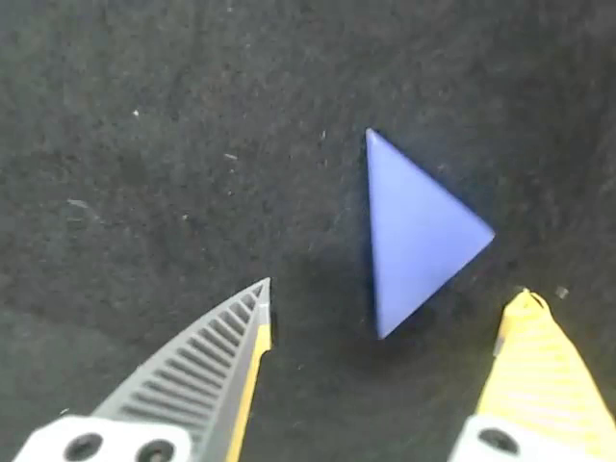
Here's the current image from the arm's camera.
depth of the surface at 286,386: 15.9 centimetres.
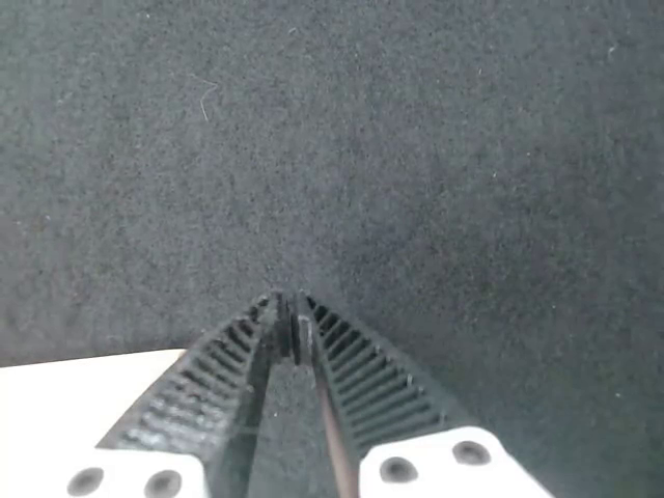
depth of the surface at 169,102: 15.9 centimetres.
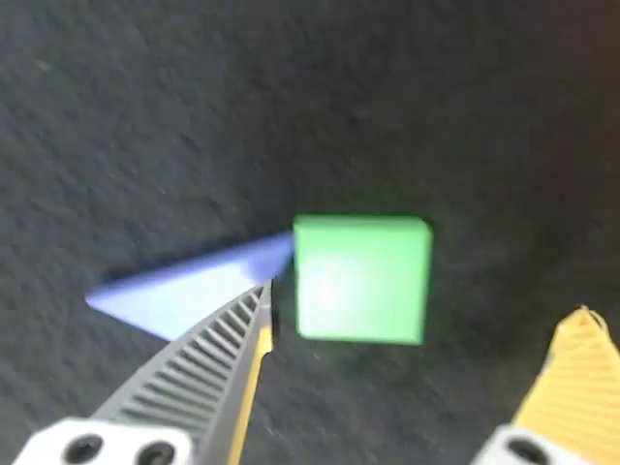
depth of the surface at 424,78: 10.6 centimetres.
